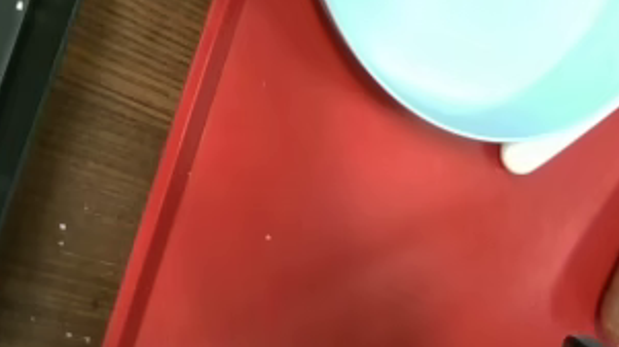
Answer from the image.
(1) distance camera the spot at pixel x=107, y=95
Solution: Approx. 8.4 inches.
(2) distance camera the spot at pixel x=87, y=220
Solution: Approx. 8.5 inches.
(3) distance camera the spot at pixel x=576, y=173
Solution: Approx. 12.2 inches.
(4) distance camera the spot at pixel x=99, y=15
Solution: Approx. 8.1 inches.
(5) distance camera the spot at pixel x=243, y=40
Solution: Approx. 9.0 inches.
